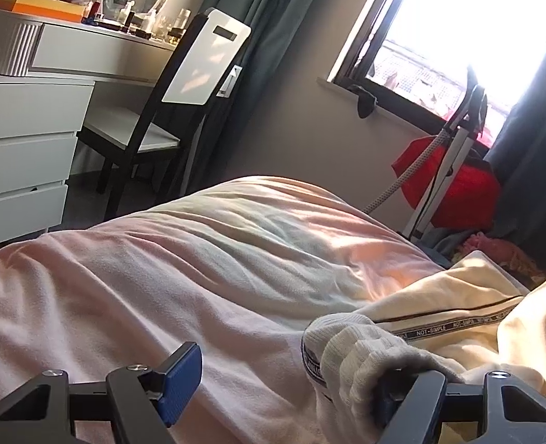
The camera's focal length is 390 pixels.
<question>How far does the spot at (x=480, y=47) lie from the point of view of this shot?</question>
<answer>Approximately 57.9 in</answer>
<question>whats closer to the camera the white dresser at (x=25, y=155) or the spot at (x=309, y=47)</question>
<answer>The white dresser at (x=25, y=155)</answer>
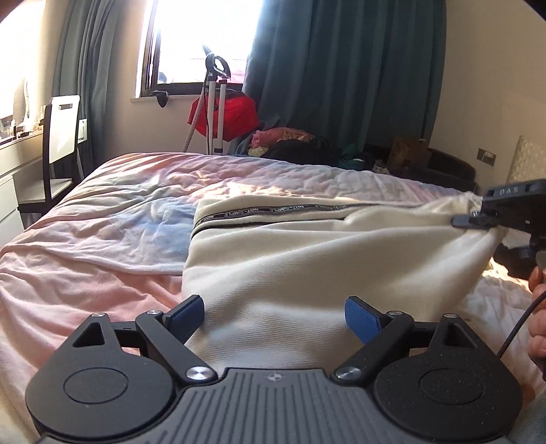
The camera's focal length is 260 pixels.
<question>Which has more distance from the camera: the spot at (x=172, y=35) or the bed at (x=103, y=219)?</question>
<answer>The spot at (x=172, y=35)</answer>
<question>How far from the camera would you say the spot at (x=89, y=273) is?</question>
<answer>Approximately 9.5 in</answer>
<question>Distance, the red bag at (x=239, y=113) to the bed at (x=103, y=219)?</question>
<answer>Approximately 44.7 in</answer>
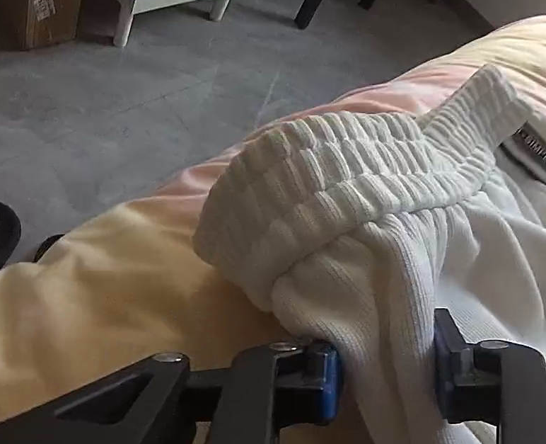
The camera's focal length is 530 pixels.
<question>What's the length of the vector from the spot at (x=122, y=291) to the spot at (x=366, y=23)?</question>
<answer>Approximately 57.8 in</answer>
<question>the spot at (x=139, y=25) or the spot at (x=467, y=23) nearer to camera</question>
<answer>The spot at (x=139, y=25)</answer>
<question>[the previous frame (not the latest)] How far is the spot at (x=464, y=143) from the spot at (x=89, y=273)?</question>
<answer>Approximately 82.5 in</answer>
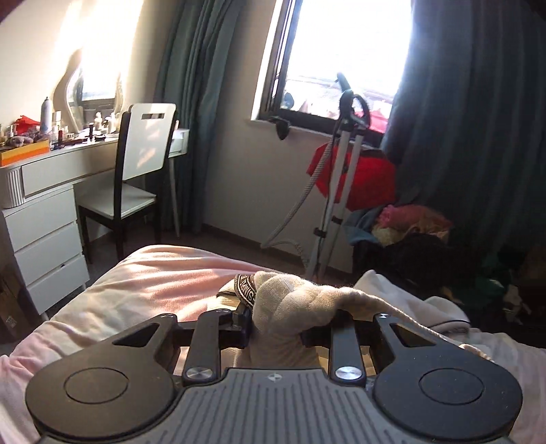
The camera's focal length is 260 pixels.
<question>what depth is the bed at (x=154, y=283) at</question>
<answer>Approximately 15.3 in</answer>
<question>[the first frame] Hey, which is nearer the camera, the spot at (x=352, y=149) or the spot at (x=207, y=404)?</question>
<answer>The spot at (x=207, y=404)</answer>
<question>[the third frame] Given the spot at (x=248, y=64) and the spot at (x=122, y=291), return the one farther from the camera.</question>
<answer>The spot at (x=248, y=64)</answer>
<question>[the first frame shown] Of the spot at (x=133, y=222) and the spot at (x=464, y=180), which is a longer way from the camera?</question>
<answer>The spot at (x=464, y=180)</answer>
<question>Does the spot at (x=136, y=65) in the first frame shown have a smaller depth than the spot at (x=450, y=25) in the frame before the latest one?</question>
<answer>Yes</answer>
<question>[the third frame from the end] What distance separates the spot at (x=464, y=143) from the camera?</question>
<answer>Approximately 54.0 in</answer>
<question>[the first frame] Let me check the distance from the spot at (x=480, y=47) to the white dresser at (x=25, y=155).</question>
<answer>Approximately 72.5 in</answer>
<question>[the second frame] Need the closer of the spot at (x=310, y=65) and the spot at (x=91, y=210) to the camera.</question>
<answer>The spot at (x=91, y=210)</answer>
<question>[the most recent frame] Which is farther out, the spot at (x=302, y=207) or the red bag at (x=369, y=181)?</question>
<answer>The spot at (x=302, y=207)</answer>
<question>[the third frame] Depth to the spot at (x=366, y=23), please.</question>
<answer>Approximately 59.0 in</answer>
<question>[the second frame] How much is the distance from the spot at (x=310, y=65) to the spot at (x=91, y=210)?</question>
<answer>Approximately 63.1 in</answer>
